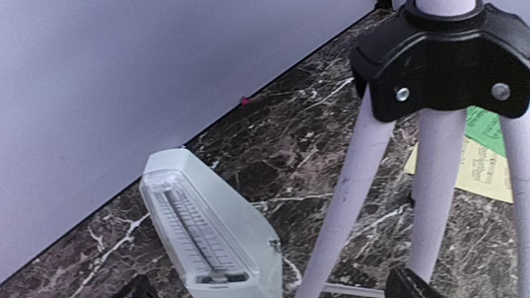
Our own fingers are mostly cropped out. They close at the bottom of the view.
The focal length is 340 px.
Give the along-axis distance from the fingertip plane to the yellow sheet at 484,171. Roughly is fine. 0.25 meters.
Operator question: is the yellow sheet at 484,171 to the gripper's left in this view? No.
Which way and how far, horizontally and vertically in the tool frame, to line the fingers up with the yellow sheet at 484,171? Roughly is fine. Right by 0.28 meters / down by 0.13 meters.
